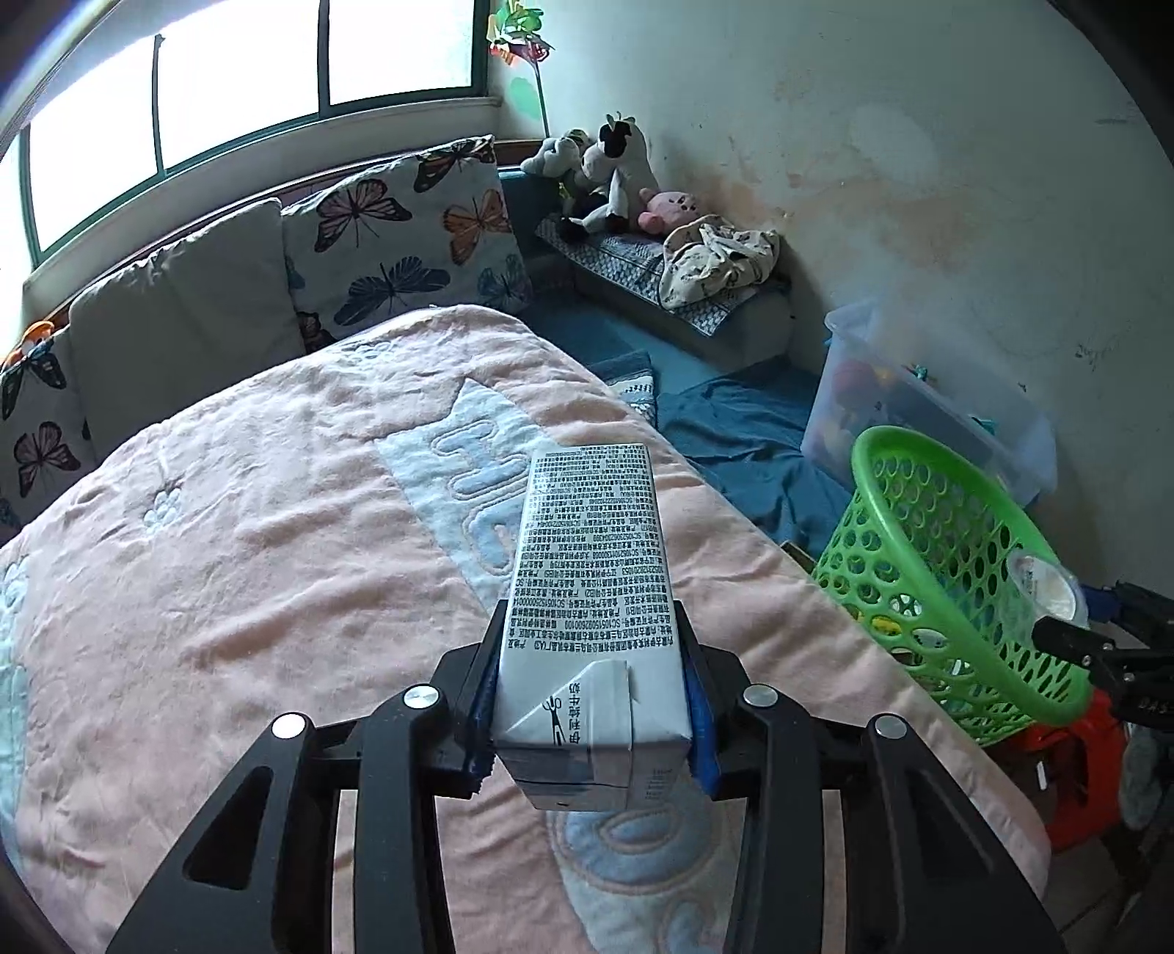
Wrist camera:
Not the length, the width: how wide is the tall white paper drink carton at 591,588?
I'd say 4.0 cm.
